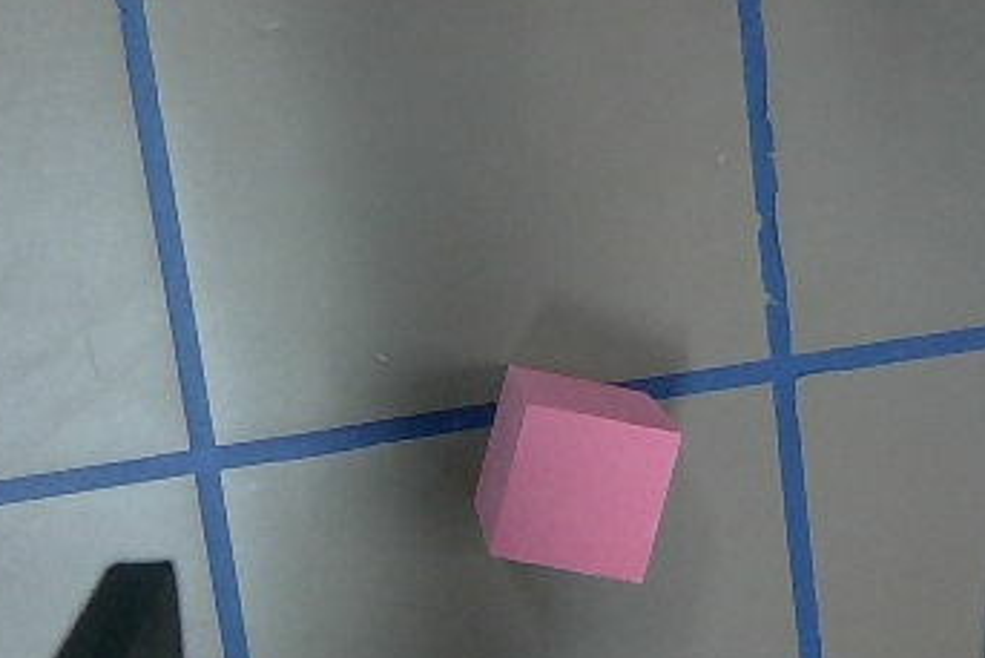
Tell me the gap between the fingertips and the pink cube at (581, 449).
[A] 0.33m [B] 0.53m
A
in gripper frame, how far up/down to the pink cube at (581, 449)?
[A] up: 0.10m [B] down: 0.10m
B
